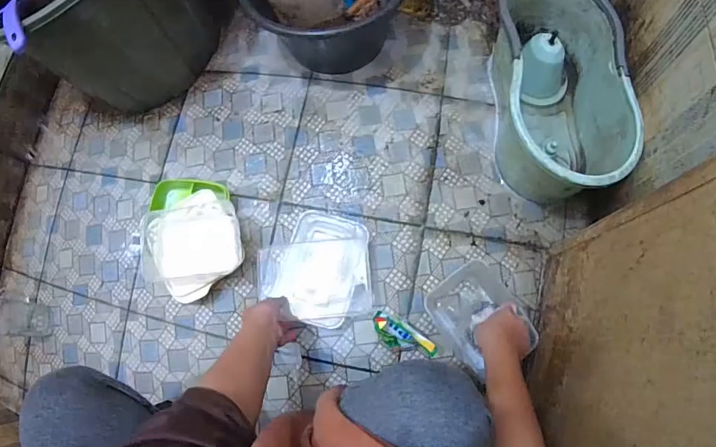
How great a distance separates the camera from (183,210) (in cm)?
71.3

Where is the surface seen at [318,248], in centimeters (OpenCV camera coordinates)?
(-6.1, 3.8, 69.8)

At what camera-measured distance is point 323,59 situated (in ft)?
2.67

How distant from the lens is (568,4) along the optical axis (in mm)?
687

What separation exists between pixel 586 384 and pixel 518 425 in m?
0.09

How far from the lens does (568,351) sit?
508 millimetres

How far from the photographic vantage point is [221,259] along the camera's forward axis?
26.53 inches

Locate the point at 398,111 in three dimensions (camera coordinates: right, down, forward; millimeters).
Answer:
(75, -204, 806)

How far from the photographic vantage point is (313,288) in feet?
2.31

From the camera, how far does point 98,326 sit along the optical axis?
0.76m

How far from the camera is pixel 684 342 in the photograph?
0.27 m

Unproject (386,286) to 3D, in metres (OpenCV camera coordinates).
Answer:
(0.046, 0.103, 0.734)

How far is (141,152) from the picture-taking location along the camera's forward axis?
83.3cm

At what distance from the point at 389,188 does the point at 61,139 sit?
742mm
